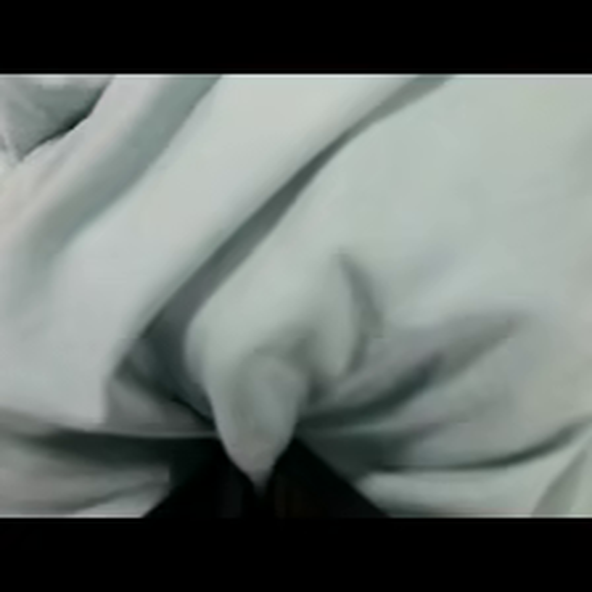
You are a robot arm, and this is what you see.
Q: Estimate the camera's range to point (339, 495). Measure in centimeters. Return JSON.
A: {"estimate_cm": 14.3}
